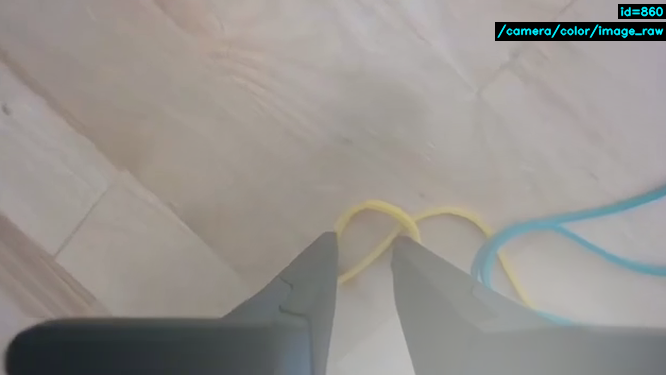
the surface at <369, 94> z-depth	9.7 centimeters.
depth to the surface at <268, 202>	10.7 centimeters.
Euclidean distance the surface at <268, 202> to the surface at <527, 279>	8.2 centimeters.
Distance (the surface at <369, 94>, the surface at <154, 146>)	6.8 centimeters.
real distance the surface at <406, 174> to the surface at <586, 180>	5.0 centimeters.
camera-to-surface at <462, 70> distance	9.4 centimeters.
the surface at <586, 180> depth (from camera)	9.5 centimeters.
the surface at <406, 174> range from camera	10.0 centimeters.
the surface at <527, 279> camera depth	10.2 centimeters.
